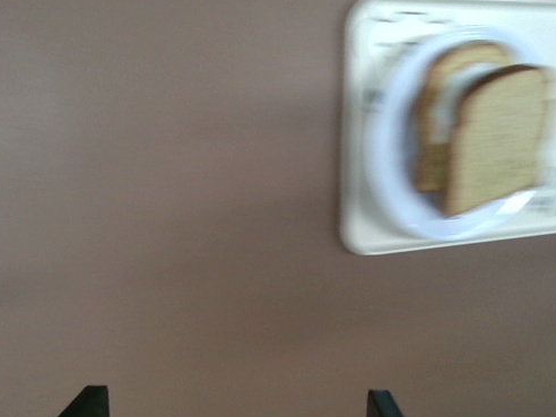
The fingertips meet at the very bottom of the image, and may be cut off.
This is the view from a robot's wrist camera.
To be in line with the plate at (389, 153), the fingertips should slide 14.3cm right.
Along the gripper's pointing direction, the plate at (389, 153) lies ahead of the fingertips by 32.6cm.
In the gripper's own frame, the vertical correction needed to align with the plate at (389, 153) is 13.8cm up.
